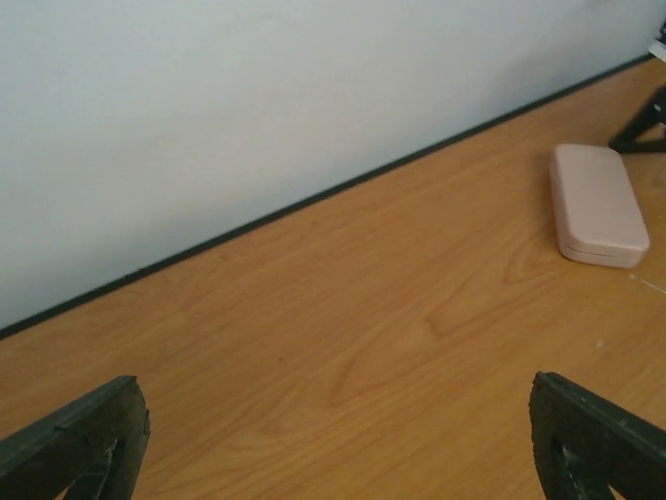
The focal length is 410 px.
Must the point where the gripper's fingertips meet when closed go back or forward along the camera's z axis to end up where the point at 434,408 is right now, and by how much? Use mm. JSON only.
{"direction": "forward", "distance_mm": 211}

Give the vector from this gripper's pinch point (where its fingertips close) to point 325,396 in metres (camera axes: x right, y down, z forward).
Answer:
(-0.005, 0.078, 0.222)

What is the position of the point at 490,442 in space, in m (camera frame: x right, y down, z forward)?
(0.115, 0.136, 0.288)

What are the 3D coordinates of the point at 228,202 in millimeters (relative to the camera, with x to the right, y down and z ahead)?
(-112, -54, 451)

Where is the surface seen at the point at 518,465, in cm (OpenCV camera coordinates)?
(13.0, 14.7, 27.7)

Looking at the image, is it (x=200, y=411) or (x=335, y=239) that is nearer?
(x=200, y=411)

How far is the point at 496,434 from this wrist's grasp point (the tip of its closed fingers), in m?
0.25

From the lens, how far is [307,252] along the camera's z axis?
1.376ft

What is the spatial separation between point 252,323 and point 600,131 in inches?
20.42

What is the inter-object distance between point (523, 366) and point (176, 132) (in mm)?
361

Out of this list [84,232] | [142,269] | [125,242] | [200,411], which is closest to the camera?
[200,411]

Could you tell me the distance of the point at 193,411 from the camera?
1.029 feet

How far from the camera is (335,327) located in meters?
0.36

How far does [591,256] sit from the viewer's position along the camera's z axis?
0.38 metres

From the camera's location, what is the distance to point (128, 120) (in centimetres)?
34.3

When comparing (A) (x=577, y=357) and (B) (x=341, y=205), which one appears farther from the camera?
(B) (x=341, y=205)

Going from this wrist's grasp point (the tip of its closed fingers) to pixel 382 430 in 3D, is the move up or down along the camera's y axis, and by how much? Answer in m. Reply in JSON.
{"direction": "down", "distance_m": 0.096}

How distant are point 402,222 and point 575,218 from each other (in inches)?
6.58

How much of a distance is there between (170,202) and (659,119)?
1.730 ft

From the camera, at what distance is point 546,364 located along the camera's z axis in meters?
0.33

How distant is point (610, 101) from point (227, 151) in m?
0.56

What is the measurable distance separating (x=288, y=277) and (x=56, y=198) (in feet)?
0.71

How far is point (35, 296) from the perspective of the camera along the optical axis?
15.72 inches

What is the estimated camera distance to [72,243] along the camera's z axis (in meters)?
0.39

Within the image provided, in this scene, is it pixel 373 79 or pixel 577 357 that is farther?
pixel 373 79

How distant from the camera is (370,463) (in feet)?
0.93

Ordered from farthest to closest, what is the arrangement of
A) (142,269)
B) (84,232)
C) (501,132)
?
1. (501,132)
2. (142,269)
3. (84,232)
